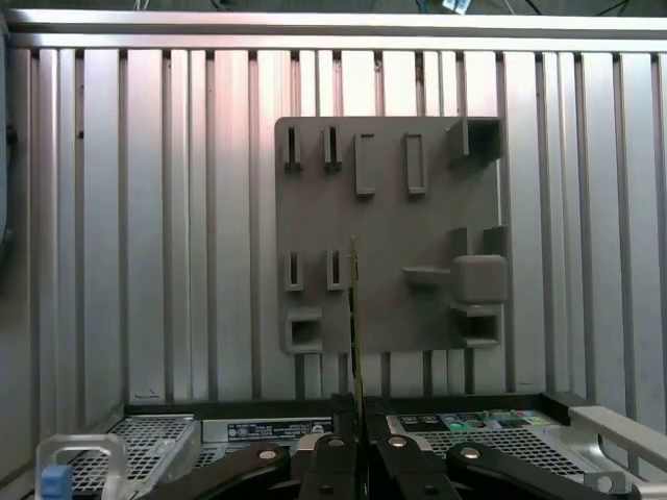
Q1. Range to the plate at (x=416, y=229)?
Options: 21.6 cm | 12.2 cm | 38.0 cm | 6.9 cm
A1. 38.0 cm

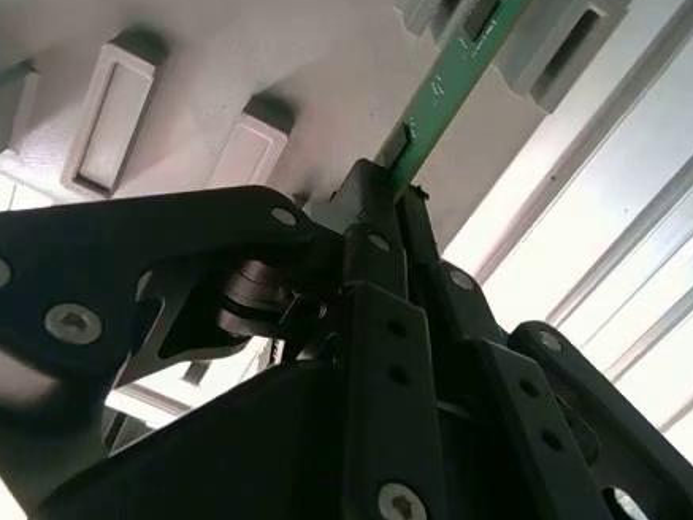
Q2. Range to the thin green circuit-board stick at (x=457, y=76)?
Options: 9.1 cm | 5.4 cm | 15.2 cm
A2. 15.2 cm

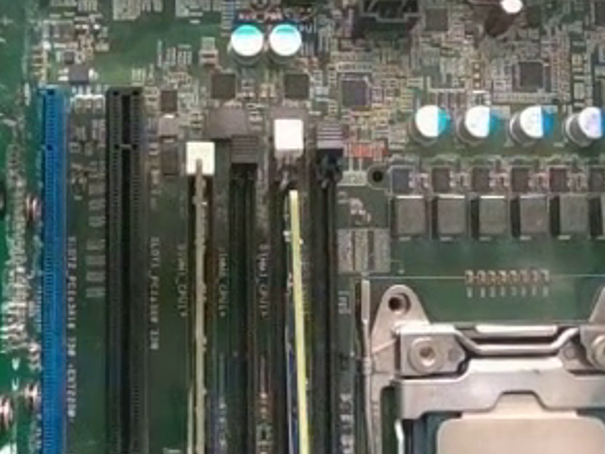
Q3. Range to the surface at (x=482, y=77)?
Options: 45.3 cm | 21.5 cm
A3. 21.5 cm

